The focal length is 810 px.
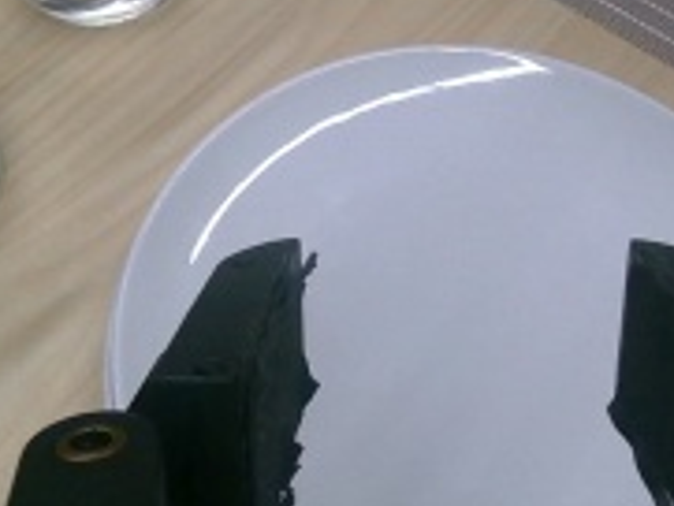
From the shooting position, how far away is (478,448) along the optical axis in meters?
0.221

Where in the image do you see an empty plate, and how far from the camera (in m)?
(485,195), 0.263 m

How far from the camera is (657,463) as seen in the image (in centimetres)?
9.2

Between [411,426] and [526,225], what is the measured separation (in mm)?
79

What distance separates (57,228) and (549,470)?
166 millimetres

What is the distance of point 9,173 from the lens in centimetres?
26.9

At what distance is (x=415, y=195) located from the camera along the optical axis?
261 mm

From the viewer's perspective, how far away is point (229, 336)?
8.5 centimetres

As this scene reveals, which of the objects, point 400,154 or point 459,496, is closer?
point 459,496

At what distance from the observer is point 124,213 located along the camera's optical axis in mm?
263

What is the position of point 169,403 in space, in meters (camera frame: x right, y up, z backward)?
(-0.015, -0.014, -0.077)

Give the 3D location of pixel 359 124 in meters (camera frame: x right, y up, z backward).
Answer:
(0.008, 0.042, -0.266)

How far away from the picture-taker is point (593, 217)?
0.853 feet

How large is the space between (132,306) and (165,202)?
0.034 m

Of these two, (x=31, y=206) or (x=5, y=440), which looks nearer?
(x=5, y=440)

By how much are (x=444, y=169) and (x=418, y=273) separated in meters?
0.040

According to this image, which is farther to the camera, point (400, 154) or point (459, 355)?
point (400, 154)

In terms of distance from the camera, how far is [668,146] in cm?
25.8
